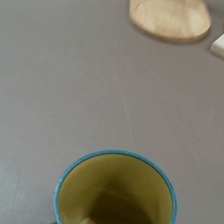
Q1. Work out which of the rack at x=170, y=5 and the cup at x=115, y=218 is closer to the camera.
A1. The cup

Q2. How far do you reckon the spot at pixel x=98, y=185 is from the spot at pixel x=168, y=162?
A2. Around 120 millimetres

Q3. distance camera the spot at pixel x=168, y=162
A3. Around 365 millimetres

